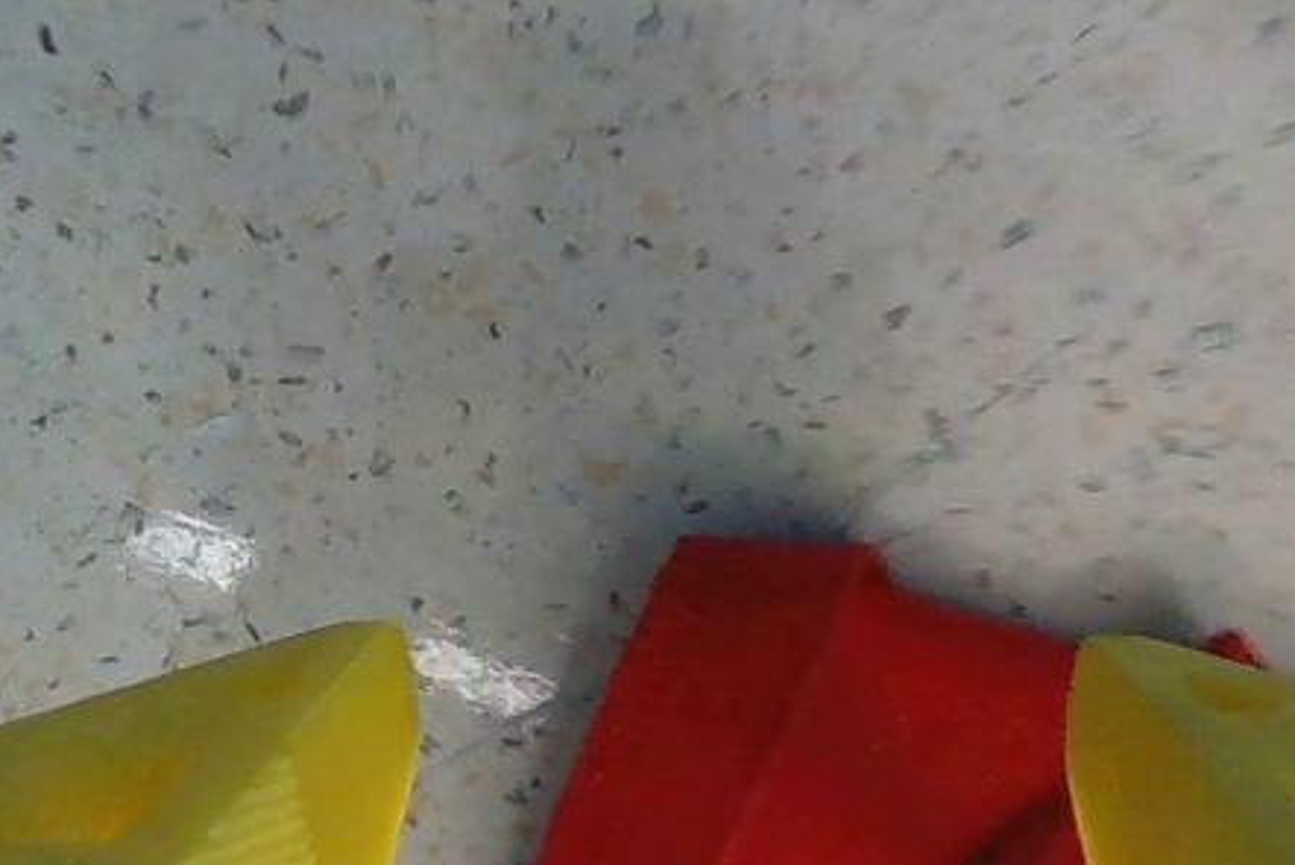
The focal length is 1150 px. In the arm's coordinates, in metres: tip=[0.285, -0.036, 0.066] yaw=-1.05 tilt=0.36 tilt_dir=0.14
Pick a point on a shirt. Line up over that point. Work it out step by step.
Shirt: at (813, 746)
Where the gripper would land: (682, 477)
Gap right in the picture: about 0.012 m
Gap up in the picture: about -0.027 m
Picture right, in the arm's axes = (cos(yaw), sin(yaw)) = (cos(-1.05), sin(-1.05)) = (0.498, -0.867)
Picture up, in the arm's axes = (-sin(yaw), cos(yaw)) = (0.867, 0.498)
Move = gap right * picture right + gap up * picture up = 0.012 * (0.498, -0.867) + (-0.027) * (0.867, 0.498) = (-0.017, -0.024) m
New position = tip + move = (0.285, -0.036) + (-0.017, -0.024) = (0.268, -0.060) m
Distance to move = sqrt((-0.017)^2 + (-0.024)^2) = 0.029 m
Lined up to begin with (within 0.02 m)? 0.029 >= 0.02, so no
